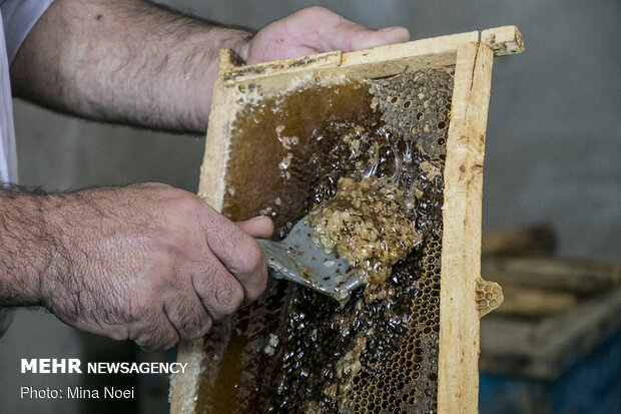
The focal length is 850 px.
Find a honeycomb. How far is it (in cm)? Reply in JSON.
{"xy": [301, 318], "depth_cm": 56.4}
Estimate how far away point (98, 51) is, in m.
0.759
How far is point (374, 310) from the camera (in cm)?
53.4
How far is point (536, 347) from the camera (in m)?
0.792
